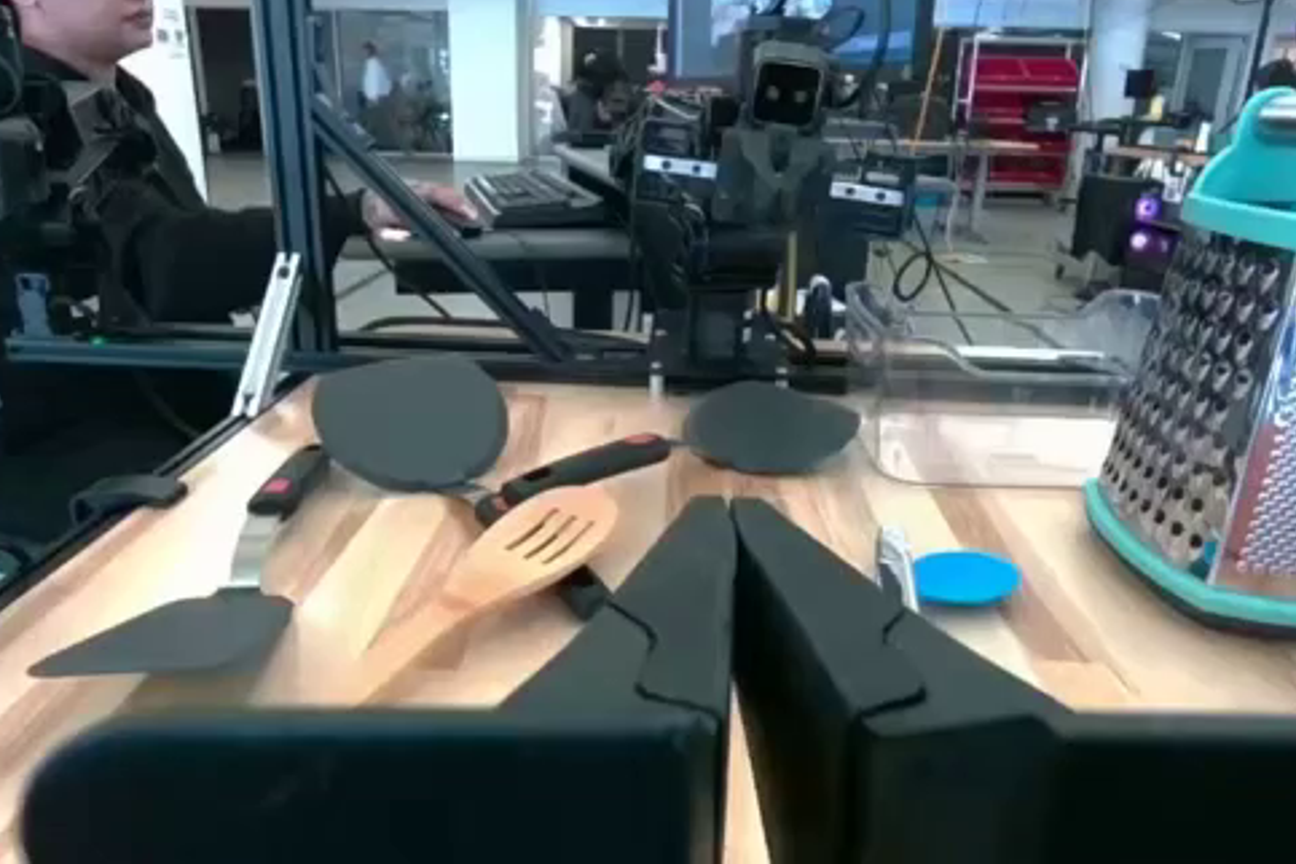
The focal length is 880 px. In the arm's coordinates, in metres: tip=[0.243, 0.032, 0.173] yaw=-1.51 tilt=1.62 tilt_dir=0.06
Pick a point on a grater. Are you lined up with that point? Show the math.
Grater: pixel (1291, 382)
Spot straight below the gripper: below the picture
Offset right in the picture: about 0.286 m
Offset up in the picture: about 0.279 m
Picture right, in the arm's axes = (cos(yaw), sin(yaw)) = (cos(-1.51), sin(-1.51)) = (0.061, -0.998)
Picture up, in the arm's axes = (-sin(yaw), cos(yaw)) = (0.998, 0.061)
Move = offset right * picture right + offset up * picture up = 0.286 * (0.061, -0.998) + 0.279 * (0.998, 0.061) = (0.296, -0.268) m
Target = tip + move = (0.243, 0.032) + (0.296, -0.268) = (0.539, -0.236) m
Distance to move = sqrt(0.296^2 + (-0.268)^2) = 0.399 m
Lined up (within 0.02 m)? 0.399 >= 0.02, so no
